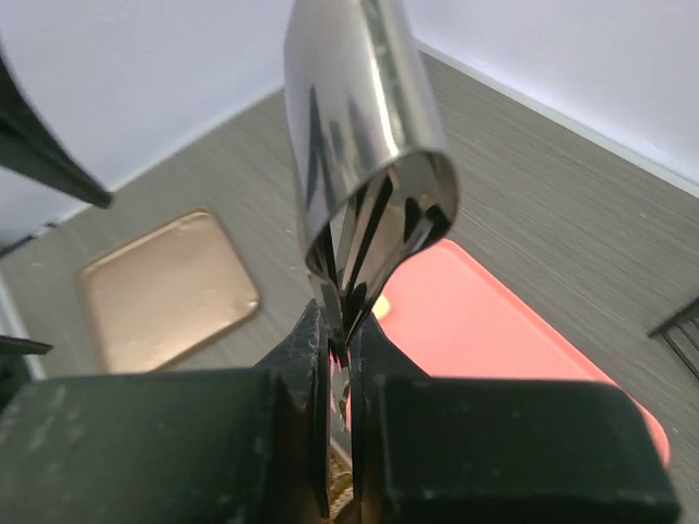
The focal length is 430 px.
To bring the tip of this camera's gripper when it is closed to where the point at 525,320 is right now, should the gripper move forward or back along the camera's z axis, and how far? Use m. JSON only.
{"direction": "forward", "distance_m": 0.293}

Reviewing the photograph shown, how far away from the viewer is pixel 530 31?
58.1 cm

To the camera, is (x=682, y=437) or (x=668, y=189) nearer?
(x=682, y=437)

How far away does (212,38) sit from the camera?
0.64m

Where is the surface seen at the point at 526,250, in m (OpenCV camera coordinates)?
(0.202, -0.013, 0.490)

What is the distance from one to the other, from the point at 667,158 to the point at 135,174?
0.73m

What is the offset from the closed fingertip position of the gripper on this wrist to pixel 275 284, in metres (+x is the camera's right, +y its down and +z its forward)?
(-0.085, 0.009, 0.351)

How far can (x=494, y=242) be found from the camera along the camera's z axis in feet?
1.64

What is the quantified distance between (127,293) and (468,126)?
50.2 cm

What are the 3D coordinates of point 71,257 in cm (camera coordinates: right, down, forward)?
(-36.5, -0.6, 55.3)

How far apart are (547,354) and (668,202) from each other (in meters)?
0.26

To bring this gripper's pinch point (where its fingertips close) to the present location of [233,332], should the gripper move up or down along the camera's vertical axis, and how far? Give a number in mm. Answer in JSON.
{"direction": "down", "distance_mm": 61}

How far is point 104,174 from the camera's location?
66.1 centimetres

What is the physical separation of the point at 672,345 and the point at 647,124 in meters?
0.29

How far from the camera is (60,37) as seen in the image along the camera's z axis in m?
0.52

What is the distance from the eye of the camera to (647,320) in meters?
0.43

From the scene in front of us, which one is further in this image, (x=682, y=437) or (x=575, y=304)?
(x=575, y=304)

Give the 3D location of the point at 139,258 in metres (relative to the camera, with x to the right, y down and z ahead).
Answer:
(-0.268, -0.004, 0.539)

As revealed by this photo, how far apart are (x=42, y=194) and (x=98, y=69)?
204 mm

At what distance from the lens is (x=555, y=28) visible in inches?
21.76

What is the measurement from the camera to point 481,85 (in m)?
0.65

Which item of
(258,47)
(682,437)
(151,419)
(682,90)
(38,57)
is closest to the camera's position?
(151,419)

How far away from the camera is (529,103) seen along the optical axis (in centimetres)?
62.0

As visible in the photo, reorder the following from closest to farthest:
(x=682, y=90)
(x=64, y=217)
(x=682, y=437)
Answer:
(x=682, y=437)
(x=682, y=90)
(x=64, y=217)

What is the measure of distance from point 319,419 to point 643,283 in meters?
0.49

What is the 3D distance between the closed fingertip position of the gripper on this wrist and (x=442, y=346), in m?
0.31

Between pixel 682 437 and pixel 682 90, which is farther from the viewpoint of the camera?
pixel 682 90
